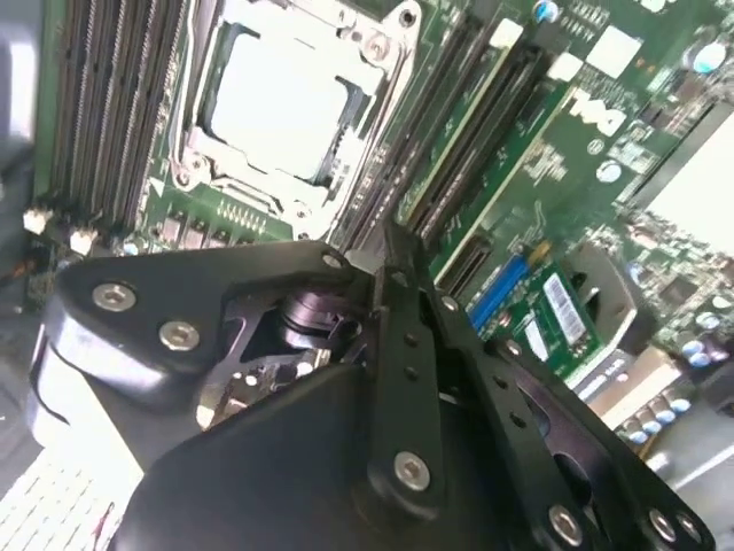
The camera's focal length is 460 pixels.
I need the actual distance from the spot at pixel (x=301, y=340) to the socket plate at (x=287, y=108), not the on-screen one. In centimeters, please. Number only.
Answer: 9.3
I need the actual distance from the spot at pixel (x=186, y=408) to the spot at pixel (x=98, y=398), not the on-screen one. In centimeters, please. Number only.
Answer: 1.3
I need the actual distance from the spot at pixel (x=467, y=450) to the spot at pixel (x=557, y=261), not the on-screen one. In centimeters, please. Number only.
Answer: 10.8
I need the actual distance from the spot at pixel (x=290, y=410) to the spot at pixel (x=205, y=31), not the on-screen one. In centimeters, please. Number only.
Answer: 14.1
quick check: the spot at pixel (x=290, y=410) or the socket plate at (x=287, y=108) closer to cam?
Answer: spot at pixel (x=290, y=410)
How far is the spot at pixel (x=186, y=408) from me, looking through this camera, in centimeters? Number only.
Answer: 7.3
